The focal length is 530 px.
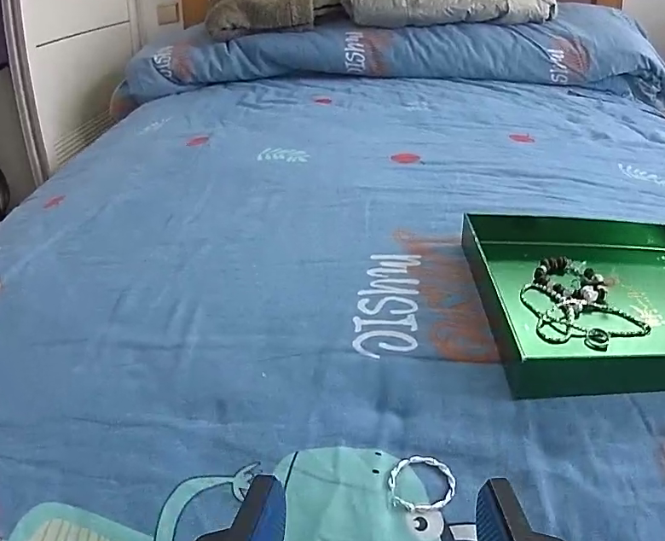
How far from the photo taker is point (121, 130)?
1.10 m

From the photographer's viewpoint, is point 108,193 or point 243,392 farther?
point 108,193

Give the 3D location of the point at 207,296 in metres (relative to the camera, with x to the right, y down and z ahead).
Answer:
(-0.112, 0.021, 0.463)

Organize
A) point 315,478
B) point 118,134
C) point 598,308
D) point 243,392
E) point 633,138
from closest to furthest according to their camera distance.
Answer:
point 315,478 < point 243,392 < point 598,308 < point 633,138 < point 118,134

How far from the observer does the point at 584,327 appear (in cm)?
38.8

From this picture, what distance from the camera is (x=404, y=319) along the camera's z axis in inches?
16.17

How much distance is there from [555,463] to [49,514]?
327mm

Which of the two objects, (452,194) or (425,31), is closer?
(452,194)

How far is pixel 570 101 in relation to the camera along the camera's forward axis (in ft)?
3.77

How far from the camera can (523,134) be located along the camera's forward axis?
88.4 centimetres

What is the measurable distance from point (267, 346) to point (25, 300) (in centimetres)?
30.7

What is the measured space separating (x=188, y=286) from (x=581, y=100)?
44.50 inches

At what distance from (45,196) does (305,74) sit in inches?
30.86

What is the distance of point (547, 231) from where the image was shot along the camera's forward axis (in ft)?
1.64

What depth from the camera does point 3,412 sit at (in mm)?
361

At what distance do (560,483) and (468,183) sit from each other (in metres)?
0.46

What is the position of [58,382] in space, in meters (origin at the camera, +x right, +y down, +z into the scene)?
(-0.228, 0.084, 0.385)

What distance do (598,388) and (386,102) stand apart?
0.87 m

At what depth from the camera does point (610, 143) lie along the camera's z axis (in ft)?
2.86

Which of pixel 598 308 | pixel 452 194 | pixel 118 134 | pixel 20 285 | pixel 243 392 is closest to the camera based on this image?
pixel 243 392

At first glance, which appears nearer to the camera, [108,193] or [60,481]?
[60,481]

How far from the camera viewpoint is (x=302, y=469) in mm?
300

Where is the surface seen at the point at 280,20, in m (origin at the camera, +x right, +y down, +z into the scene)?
(-0.149, -0.670, 1.290)
